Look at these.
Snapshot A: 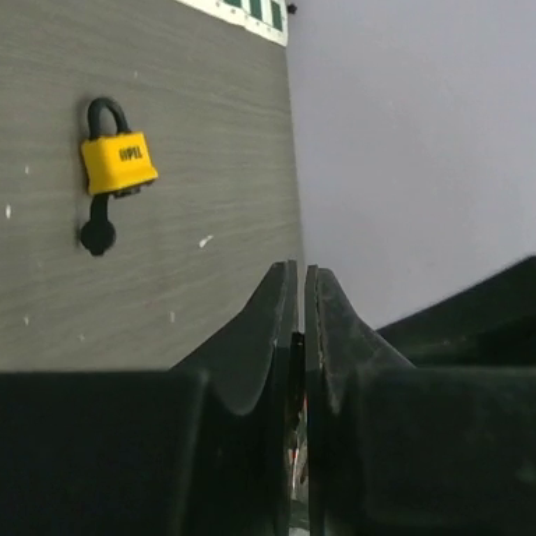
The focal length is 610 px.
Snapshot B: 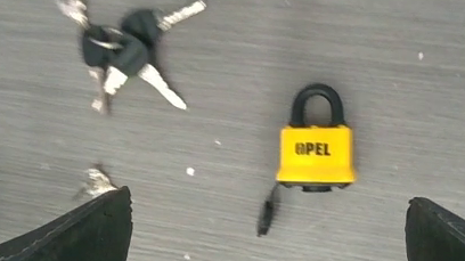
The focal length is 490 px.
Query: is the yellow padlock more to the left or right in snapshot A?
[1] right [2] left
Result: [2]
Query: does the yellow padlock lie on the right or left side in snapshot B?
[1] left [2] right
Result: [2]
